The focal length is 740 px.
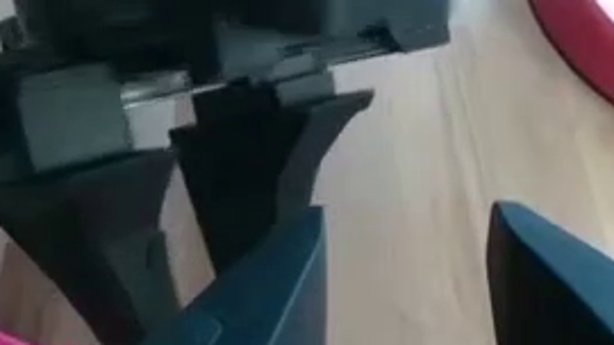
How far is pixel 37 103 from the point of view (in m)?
0.14

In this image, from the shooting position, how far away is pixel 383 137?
28.3cm

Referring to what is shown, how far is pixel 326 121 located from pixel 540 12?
0.21 meters

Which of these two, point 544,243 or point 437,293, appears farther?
point 437,293

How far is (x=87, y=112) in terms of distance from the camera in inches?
5.59

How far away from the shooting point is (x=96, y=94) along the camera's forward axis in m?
0.14

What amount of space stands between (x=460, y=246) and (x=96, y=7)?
6.66 inches

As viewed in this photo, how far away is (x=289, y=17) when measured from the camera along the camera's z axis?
0.402ft

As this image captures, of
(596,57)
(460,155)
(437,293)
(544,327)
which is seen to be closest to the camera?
(544,327)

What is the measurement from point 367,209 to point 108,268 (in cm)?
12.6

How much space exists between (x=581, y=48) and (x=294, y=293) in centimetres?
30.4

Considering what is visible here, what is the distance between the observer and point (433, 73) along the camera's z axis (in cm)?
31.1

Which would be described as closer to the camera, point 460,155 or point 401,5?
point 401,5

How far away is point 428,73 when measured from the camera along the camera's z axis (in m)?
0.31

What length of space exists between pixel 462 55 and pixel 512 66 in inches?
1.03

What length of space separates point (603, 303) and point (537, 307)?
12 millimetres

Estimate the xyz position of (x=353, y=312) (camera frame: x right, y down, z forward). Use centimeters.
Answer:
(1.5, 4.4, 23.9)

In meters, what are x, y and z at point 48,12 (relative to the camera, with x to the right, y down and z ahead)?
(-0.050, -0.031, 0.145)

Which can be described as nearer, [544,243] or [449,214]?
[544,243]

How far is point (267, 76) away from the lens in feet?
0.60

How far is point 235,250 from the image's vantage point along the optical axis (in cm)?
19.8

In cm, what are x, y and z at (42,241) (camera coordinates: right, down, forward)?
(-5.3, 1.4, 15.3)

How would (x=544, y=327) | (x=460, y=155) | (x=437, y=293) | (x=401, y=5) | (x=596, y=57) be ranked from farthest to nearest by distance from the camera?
(x=596, y=57)
(x=460, y=155)
(x=437, y=293)
(x=401, y=5)
(x=544, y=327)
